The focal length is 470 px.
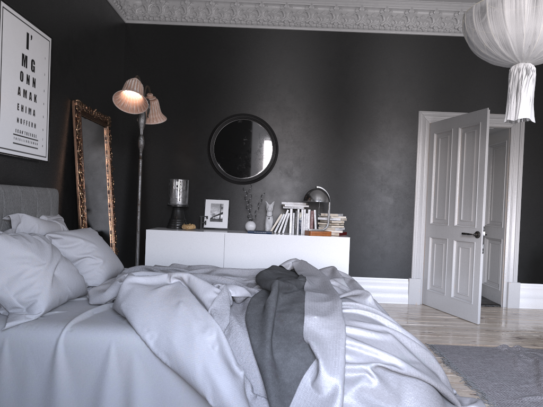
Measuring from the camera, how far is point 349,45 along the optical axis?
20.1 feet

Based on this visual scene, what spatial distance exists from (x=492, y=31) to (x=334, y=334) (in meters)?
2.20

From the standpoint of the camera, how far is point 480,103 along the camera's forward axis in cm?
615

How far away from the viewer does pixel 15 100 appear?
351cm

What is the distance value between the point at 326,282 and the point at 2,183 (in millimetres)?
2475

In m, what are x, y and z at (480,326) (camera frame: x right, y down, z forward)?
(2.27, 1.23, 5.09)

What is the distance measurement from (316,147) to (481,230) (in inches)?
88.6

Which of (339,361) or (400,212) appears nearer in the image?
(339,361)

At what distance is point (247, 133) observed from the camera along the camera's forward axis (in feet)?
20.1

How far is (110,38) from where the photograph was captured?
18.3ft

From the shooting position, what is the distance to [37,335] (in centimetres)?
234

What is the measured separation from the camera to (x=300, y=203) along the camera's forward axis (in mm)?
5832

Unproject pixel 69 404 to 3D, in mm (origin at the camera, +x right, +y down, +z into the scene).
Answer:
(-1000, 946, 2324)

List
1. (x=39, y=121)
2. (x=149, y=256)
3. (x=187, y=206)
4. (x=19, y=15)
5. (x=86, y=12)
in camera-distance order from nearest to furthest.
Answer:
(x=19, y=15) < (x=39, y=121) < (x=86, y=12) < (x=149, y=256) < (x=187, y=206)

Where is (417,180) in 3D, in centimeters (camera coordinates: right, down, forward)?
(190, -42, 614)

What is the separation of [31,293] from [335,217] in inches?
154

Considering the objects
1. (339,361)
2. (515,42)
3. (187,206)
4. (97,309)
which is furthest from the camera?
(187,206)

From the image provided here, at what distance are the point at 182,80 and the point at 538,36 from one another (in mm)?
4331

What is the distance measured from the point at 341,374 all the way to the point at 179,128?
15.4ft

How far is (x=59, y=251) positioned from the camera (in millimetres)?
2882

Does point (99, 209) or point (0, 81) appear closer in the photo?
point (0, 81)

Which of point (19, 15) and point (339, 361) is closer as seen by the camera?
point (339, 361)

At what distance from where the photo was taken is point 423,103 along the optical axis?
20.2ft
